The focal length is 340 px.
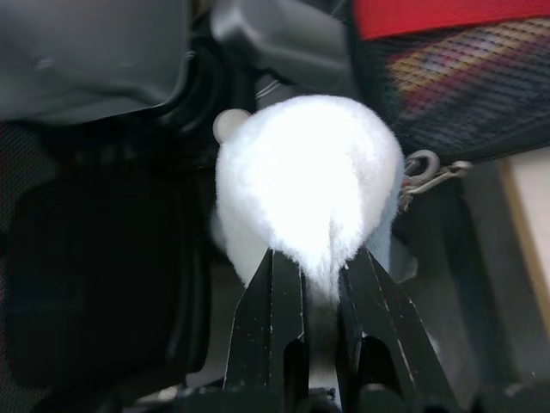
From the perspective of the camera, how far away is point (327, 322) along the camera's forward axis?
75mm

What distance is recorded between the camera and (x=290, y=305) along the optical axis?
2.62 inches

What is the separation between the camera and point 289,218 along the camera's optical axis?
0.253 ft

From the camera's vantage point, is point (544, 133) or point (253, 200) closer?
point (253, 200)

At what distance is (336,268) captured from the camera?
7.4cm

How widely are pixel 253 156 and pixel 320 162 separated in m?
0.017

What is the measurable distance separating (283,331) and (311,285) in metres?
0.014

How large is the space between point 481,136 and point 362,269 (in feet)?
0.378

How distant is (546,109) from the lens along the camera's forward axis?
0.458 ft

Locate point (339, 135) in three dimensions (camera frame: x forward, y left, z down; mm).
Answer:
(85, -17, -18)

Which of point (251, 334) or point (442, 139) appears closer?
point (251, 334)

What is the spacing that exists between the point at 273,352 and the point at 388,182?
0.170 ft

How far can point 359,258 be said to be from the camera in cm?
7.6

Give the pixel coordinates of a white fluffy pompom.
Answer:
(309,180)

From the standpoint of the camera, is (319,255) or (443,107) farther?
(443,107)

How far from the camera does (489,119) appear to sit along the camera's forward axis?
14.7 centimetres

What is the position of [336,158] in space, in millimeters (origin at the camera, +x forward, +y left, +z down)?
(81, -16, -11)

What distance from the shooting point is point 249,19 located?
0.306m
